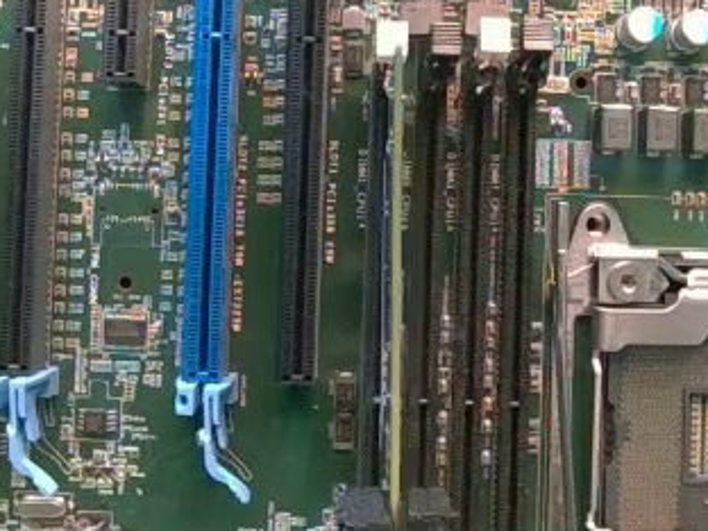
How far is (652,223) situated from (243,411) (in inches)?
4.07

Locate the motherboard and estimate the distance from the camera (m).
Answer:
[139,230], 0.205 m

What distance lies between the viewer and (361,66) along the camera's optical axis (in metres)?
0.203

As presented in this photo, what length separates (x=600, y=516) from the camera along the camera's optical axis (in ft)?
0.682

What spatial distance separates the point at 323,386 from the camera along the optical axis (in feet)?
0.683

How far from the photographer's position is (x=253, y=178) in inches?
8.07

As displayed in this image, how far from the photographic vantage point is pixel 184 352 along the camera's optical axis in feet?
0.655

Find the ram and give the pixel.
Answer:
(395, 273)

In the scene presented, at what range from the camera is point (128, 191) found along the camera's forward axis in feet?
0.672

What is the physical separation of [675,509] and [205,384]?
10.9 centimetres

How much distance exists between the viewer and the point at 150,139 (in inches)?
8.04

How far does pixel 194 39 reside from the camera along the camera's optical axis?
0.202 meters

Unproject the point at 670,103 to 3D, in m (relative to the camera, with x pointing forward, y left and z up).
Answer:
(0.205, -0.074, 0.038)

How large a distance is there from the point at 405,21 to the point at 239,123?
45mm

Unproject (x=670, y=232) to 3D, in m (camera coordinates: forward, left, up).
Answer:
(0.207, -0.073, 0.008)

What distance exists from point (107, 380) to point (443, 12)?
11.4 cm
